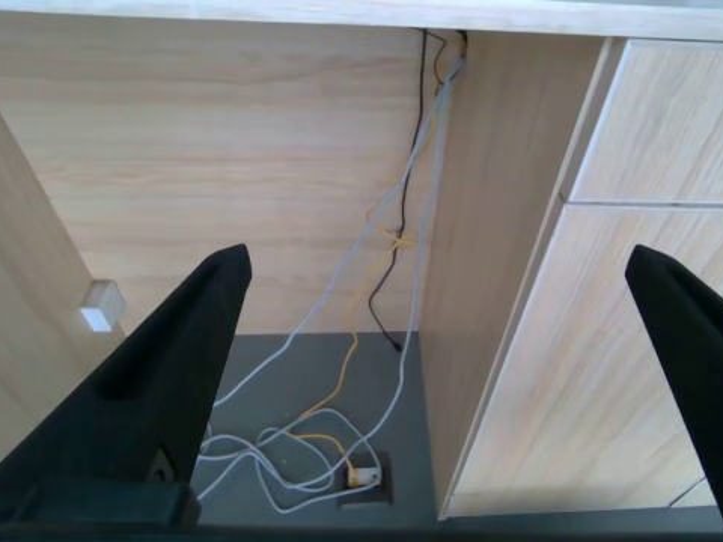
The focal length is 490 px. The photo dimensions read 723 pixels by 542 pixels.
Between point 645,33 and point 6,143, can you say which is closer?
point 645,33

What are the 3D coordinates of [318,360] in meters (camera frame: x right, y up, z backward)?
(-0.100, -0.224, -1.251)

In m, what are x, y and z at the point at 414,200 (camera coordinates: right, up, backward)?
(0.108, 0.134, -1.005)

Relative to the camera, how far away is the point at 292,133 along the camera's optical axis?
922mm

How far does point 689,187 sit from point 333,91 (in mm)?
612

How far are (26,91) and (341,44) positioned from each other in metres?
0.515

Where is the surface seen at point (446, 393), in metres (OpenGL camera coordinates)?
(0.156, -0.226, -0.906)

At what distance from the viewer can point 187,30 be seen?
2.665 ft

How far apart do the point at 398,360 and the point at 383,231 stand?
13.75 inches

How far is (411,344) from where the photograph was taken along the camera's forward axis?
1266 mm

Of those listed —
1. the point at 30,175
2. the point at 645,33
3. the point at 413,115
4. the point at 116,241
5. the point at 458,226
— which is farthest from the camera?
the point at 116,241

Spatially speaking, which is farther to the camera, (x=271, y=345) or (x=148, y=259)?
(x=271, y=345)

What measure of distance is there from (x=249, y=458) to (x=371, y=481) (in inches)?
10.49

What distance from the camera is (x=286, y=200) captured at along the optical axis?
3.360ft

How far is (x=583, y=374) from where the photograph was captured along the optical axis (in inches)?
22.71

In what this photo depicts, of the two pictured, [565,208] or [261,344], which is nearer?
[565,208]

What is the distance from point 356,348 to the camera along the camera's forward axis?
1267mm

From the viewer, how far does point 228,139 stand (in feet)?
3.065

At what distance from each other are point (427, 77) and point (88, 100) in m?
0.557

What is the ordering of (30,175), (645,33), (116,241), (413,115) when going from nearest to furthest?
(645,33)
(413,115)
(30,175)
(116,241)

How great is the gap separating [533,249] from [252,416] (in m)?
0.894

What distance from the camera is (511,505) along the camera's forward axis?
87.7 centimetres

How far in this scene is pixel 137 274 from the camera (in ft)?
3.855
